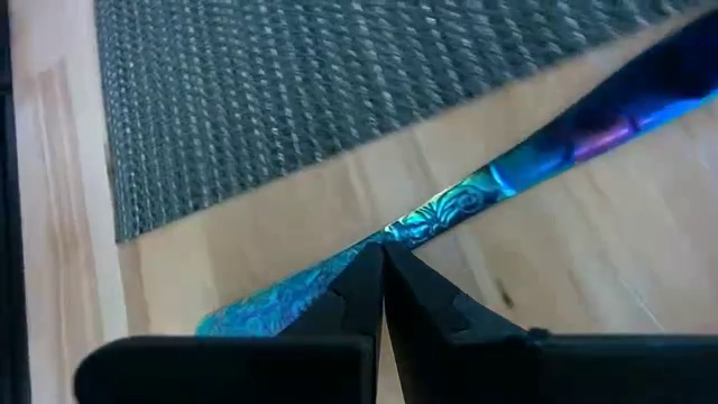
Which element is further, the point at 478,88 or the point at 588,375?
the point at 478,88

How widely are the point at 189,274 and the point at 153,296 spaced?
2.2 cm

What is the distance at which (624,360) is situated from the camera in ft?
0.11

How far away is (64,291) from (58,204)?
0.142 feet

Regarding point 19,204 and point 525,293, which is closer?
point 525,293

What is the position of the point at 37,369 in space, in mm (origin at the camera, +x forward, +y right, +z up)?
(171, -153, -79)

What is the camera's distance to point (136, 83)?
173 millimetres

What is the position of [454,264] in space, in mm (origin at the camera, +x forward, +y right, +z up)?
(108, 28, -18)

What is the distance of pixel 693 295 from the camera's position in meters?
0.09

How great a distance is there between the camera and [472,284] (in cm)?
10.5

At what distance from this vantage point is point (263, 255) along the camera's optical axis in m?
0.13

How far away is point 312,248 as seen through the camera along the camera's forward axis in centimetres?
12.4

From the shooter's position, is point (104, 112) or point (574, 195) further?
point (104, 112)

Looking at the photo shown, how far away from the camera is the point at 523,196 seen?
10.4 centimetres

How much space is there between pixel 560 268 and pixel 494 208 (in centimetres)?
2.4

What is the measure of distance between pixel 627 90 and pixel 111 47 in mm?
222

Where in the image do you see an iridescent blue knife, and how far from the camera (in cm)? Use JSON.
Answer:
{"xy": [449, 213], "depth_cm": 11.0}

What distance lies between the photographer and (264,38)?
0.15m
